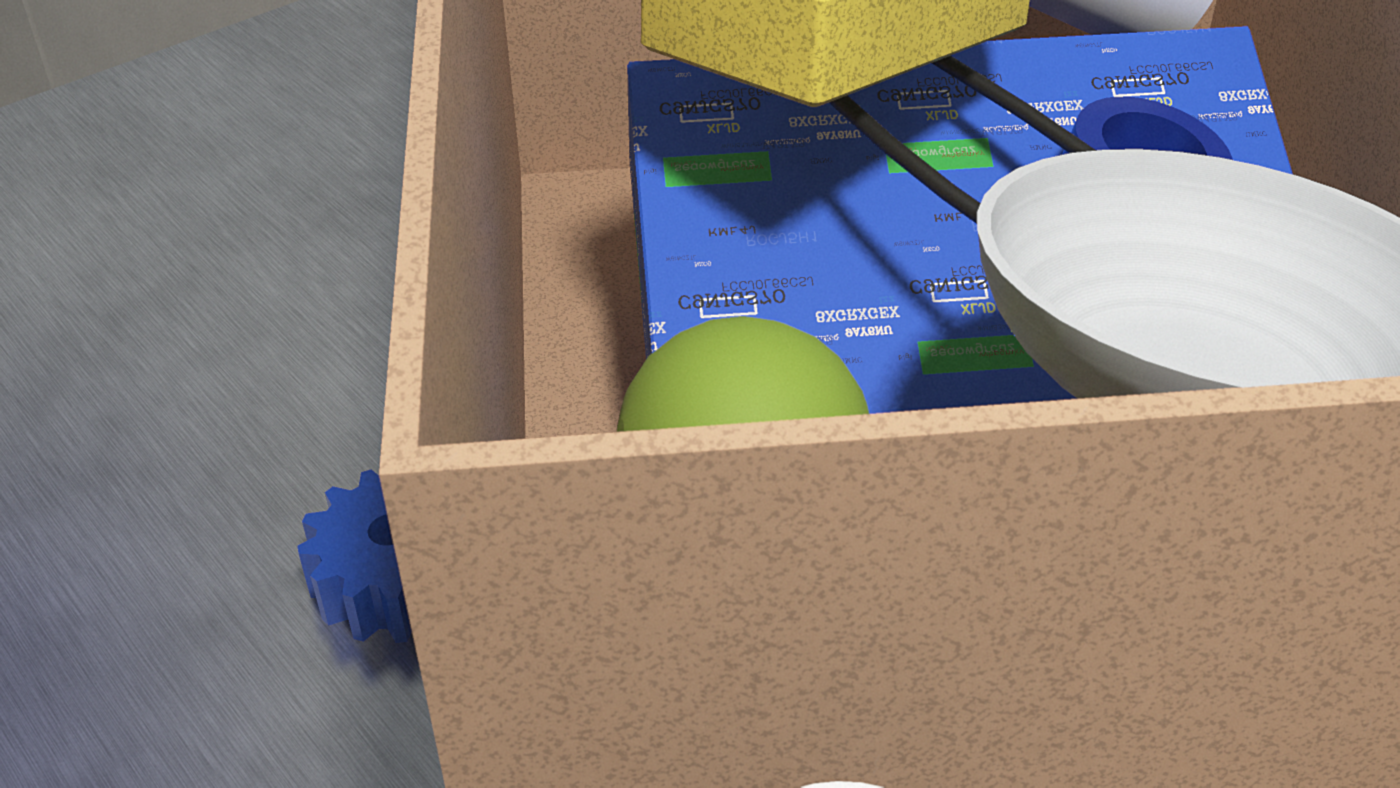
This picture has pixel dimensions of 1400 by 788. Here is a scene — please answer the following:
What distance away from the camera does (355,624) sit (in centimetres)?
47.4

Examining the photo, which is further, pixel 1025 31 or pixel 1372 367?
pixel 1025 31

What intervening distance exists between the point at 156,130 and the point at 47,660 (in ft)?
0.983

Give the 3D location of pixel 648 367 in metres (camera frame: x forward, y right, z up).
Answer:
(0.328, -0.011, 0.006)

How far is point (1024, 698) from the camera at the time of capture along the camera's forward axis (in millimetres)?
274

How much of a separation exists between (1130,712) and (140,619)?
0.327 m

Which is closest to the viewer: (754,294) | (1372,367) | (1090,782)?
(1090,782)

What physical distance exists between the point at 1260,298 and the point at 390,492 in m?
0.242

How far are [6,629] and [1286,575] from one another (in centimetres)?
38.9

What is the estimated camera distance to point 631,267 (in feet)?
2.004

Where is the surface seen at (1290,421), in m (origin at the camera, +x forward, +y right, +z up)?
(0.233, 0.089, -0.004)

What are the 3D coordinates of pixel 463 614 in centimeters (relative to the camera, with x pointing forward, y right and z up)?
(24.4, -3.7, -3.5)

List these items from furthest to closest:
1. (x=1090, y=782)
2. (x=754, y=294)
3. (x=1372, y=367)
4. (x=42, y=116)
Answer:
(x=42, y=116)
(x=754, y=294)
(x=1372, y=367)
(x=1090, y=782)

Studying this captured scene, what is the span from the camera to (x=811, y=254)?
46.9 centimetres

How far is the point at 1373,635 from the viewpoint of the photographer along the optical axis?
10.68 inches

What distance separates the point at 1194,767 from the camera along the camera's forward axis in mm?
294

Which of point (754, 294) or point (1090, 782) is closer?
point (1090, 782)

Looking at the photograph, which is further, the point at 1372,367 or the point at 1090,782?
the point at 1372,367

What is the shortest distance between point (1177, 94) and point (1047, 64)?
42 mm

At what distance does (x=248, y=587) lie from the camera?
0.495 m

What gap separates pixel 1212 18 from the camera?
640 millimetres

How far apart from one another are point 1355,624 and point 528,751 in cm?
14.5

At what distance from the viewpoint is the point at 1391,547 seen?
255 millimetres
